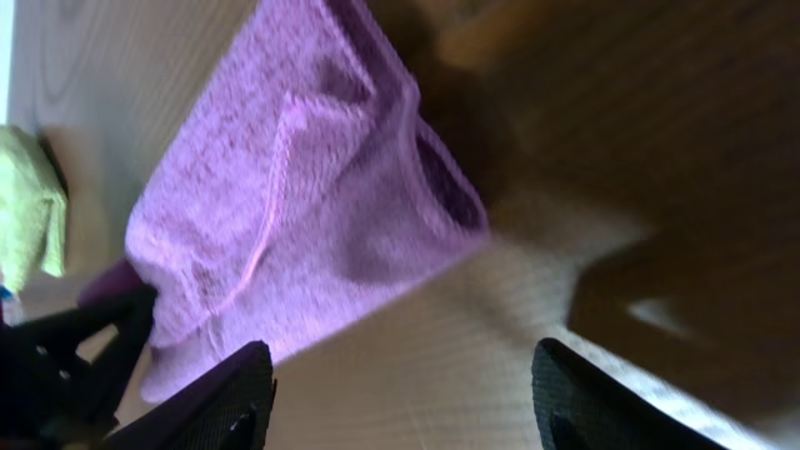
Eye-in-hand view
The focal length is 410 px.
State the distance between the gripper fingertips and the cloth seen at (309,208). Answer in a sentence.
The cloth seen at (309,208) lies roughly 7.0cm from the fingertips.
